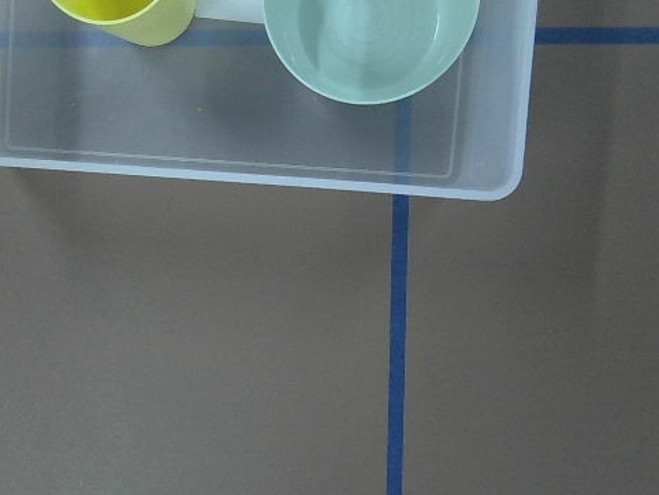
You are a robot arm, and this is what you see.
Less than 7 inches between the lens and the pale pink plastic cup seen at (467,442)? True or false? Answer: Not in view.
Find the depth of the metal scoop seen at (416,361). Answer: Metal scoop not visible.
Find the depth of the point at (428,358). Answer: 16.1 inches.
